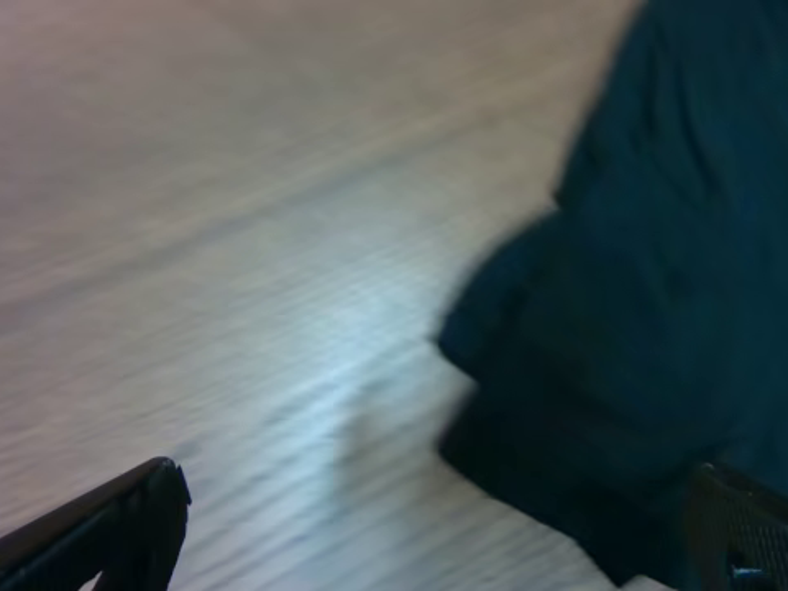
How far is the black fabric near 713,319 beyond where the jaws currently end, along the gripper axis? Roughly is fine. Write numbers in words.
Six inches.
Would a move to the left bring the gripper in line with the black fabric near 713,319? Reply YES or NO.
NO.
